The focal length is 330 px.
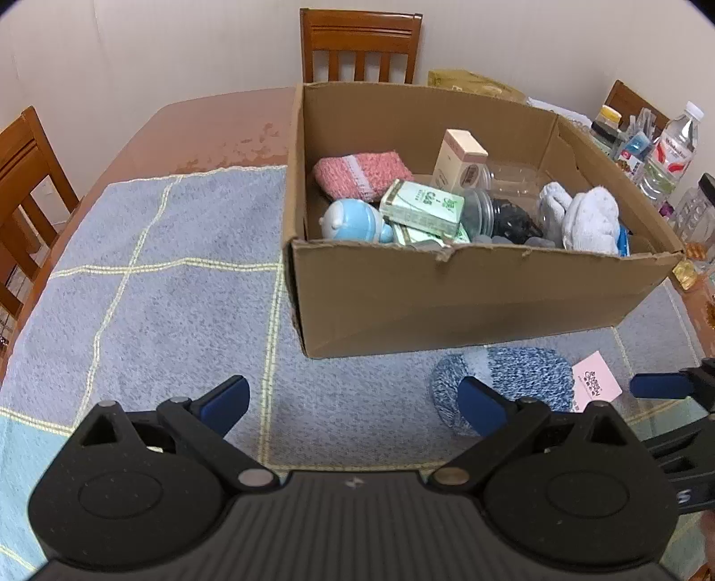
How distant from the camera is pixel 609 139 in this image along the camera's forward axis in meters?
0.387

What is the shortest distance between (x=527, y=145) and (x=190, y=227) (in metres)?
0.366

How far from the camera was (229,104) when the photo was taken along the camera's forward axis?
475 millimetres

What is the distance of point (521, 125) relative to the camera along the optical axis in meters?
0.291

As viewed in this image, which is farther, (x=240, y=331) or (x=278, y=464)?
(x=240, y=331)

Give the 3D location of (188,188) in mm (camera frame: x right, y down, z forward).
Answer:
(-180, -121, 316)

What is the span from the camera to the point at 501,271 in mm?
144

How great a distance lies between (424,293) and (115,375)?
8.42 inches

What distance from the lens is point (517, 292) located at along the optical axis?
0.160 meters

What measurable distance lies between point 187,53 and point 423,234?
3.730 ft

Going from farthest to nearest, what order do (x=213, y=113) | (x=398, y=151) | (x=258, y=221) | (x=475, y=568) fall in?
(x=213, y=113) → (x=398, y=151) → (x=258, y=221) → (x=475, y=568)

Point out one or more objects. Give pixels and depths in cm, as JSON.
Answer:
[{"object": "blue checked cloth", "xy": [157, 277], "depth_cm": 24.2}]

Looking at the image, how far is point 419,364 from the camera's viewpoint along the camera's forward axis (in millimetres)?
215

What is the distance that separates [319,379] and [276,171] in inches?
9.29

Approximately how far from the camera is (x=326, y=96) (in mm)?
260

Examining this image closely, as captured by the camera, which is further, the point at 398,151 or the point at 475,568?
the point at 398,151

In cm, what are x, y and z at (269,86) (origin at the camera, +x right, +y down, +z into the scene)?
(-29.4, -74.2, 95.3)

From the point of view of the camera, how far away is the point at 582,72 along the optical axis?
862mm
